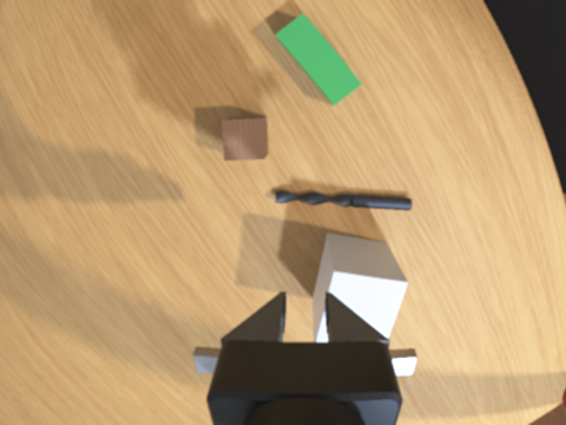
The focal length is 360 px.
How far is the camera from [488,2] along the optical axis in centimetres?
59.8

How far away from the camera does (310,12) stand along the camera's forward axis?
0.766ft

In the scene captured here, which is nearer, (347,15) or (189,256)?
(347,15)

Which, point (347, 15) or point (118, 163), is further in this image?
point (118, 163)

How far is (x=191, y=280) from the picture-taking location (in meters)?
0.305

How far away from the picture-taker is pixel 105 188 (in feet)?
0.932

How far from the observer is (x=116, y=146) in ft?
0.895

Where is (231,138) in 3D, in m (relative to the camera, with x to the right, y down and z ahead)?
(-0.035, -0.050, 0.238)

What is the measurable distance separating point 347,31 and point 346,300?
0.188 metres

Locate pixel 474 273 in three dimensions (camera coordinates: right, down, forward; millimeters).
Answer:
(170, 54, 287)

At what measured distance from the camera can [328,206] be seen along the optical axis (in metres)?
0.277

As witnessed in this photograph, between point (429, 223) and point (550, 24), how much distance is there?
1.732 ft

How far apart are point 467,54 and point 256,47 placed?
0.161 metres

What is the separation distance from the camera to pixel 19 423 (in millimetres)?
422

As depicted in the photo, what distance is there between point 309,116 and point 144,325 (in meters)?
0.247

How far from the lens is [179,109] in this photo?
0.261 m
